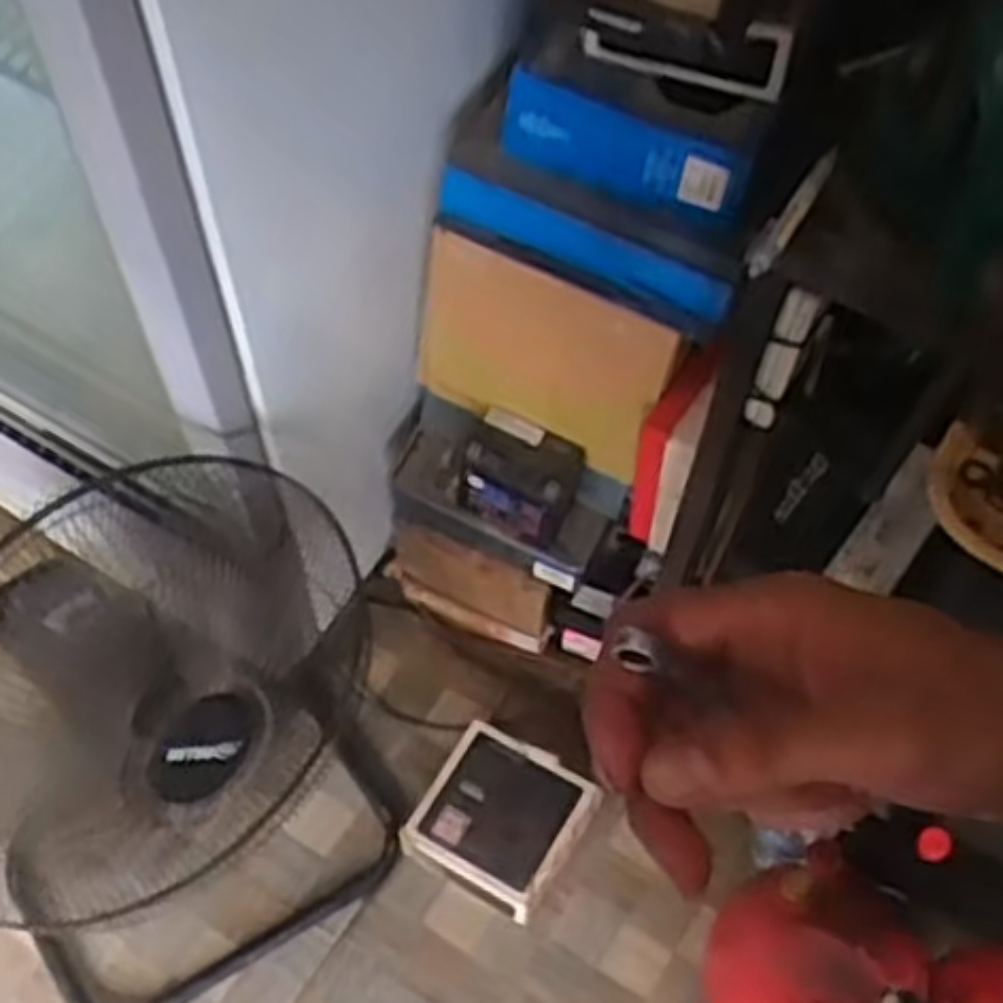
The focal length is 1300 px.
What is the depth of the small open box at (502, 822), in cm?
151.4
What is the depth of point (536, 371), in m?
1.225
